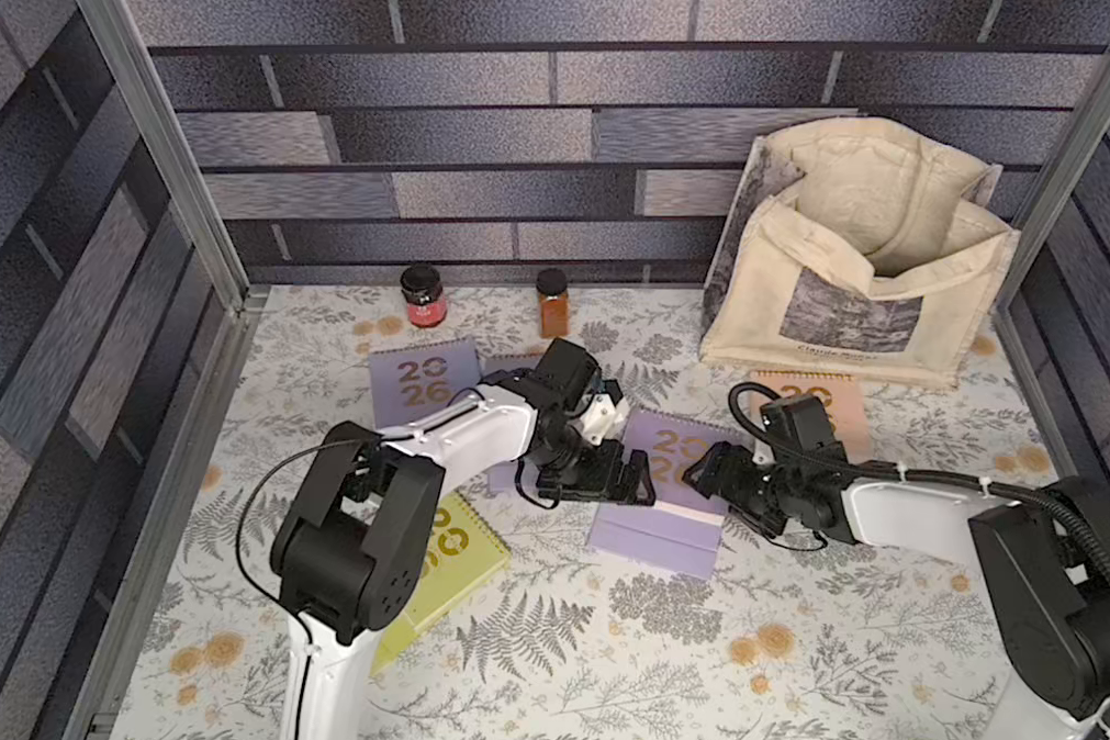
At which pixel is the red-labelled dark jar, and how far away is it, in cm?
(424, 296), 113.0 cm
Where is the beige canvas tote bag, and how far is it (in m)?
(876, 248), 1.122 m
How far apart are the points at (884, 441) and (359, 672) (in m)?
0.743
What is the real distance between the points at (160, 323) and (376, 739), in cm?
61.4
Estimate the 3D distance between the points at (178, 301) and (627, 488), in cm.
69.8
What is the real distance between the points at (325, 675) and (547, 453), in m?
0.329
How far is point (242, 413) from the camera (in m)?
1.091
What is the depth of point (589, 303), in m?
1.219
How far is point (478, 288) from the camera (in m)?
1.246
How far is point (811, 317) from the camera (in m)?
1.037
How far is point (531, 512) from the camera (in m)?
0.994
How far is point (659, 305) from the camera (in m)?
1.217
